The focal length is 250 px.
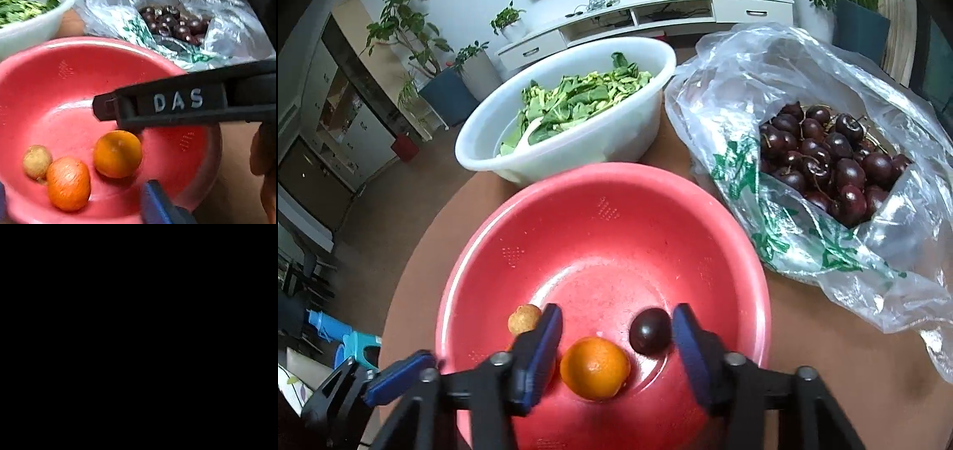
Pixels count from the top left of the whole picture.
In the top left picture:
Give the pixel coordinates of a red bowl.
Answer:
[17,88]

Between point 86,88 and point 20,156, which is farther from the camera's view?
point 86,88

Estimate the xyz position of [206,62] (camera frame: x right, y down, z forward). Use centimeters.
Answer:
(9.0, -6.3, 30.7)

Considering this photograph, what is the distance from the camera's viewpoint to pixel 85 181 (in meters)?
0.184

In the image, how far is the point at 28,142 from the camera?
226 mm

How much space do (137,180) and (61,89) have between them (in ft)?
0.428

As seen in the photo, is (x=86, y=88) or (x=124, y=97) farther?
(x=86, y=88)

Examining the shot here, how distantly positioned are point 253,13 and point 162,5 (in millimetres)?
161

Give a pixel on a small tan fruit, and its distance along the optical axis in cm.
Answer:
(36, 161), 19.5 cm

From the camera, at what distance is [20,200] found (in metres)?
0.131

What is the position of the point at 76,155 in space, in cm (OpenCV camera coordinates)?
(-6.0, 4.3, 23.3)

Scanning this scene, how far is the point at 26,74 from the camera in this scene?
23.0 cm

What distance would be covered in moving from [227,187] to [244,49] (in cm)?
21.2

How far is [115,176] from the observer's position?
0.205 m

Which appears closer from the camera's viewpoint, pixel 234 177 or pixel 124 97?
pixel 124 97

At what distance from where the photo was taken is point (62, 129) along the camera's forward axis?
0.250 metres

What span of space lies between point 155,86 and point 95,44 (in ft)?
0.553

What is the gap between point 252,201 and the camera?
0.802ft

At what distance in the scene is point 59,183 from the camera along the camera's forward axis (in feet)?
0.578
